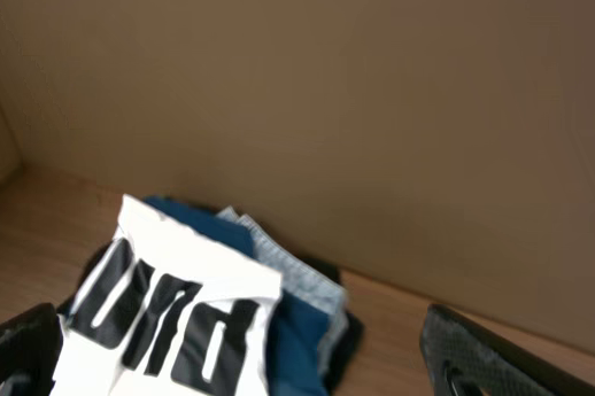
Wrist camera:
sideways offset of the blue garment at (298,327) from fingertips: Right 5cm.
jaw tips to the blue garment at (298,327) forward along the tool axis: 18cm.
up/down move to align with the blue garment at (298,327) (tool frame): Down 19cm.
